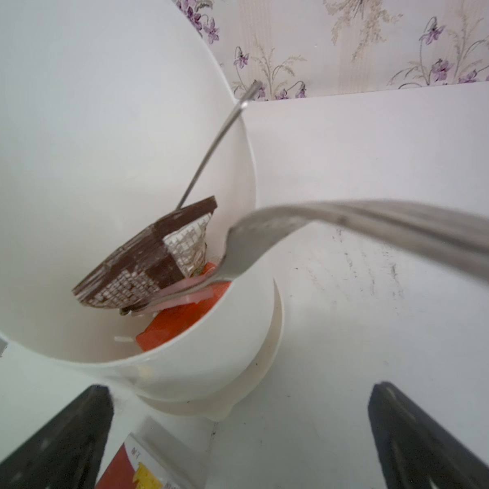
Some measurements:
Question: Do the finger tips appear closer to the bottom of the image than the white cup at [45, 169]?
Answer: Yes.

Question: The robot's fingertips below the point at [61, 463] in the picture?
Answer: No.

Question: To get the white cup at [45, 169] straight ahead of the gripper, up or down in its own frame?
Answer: Up.

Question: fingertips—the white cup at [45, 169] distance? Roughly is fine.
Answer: Roughly 0.13 m.

